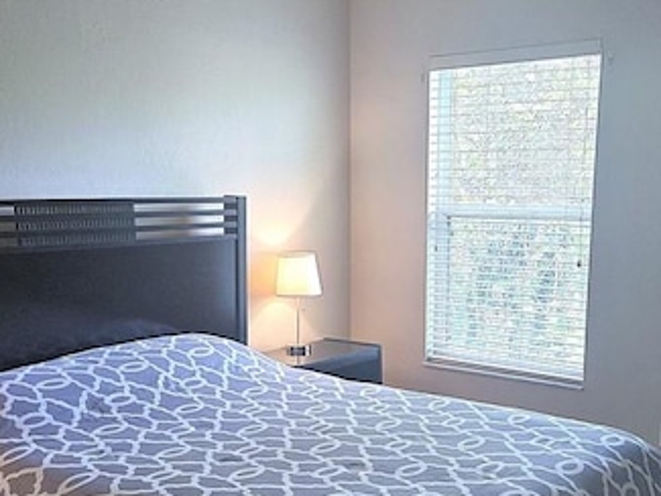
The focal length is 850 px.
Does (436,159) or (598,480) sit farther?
(436,159)

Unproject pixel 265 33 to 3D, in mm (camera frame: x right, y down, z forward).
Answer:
(-317, -1045, 4356)

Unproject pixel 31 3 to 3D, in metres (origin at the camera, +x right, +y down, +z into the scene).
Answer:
(-1.14, -0.93, 3.42)

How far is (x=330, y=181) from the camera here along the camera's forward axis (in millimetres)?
4760

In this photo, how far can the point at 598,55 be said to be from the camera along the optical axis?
12.9 feet

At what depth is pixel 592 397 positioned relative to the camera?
13.2ft

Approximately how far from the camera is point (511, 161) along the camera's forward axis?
14.1 ft

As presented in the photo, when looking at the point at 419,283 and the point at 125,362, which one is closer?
the point at 125,362

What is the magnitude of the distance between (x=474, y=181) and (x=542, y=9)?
870 millimetres

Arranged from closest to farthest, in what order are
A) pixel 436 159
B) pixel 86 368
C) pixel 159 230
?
pixel 86 368 → pixel 159 230 → pixel 436 159

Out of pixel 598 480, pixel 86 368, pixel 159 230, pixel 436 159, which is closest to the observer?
pixel 598 480

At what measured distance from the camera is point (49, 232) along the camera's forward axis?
3.35 metres

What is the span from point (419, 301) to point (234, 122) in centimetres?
137

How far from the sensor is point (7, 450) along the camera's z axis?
8.32 feet

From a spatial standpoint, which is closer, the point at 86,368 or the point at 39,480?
the point at 39,480

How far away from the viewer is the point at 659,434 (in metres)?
3.83

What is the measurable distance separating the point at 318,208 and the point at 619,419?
1.92m

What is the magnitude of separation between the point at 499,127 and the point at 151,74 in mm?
1690

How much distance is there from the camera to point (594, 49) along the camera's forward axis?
12.9 feet

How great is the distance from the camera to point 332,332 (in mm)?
4841

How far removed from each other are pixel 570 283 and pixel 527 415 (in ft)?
4.50

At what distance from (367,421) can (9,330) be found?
139 cm

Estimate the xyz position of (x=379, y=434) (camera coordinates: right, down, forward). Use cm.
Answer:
(16, 61, 272)
